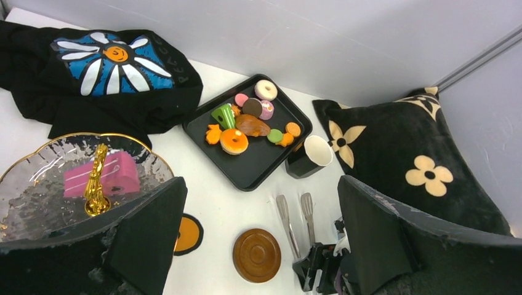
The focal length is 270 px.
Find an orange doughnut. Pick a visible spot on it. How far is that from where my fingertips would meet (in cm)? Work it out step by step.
Where the fingertips would meet: pixel (261, 181), depth ≈ 14.9 cm
Orange doughnut: pixel (234, 141), depth ≈ 64.6 cm
Ahead = object depth - fingertip depth = 64.6 - 14.9 = 49.7 cm
Right of the fingertips ≈ -7.1 cm
Down from the fingertips ≈ -3.5 cm
Straight-line distance = √(ahead² + right² + down²) = √(49.7² + (-7.1)² + (-3.5)²) = 50.3 cm
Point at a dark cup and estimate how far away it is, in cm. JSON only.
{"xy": [312, 157], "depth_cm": 62.3}
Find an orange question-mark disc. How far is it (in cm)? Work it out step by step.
Position in the image: (189, 239)
Opposite edges: (185, 254), (194, 217)
Size in pixels = √((194 - 185)² + (254 - 217)²) = 38 px
Physical size ≈ 7.0 cm
Distance = focal length × physical size / size in pixels = 270 × 7.0 / 38 = 49.7 cm
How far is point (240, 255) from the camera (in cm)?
54.3
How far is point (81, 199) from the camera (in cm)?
27.9
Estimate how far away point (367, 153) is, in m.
0.753
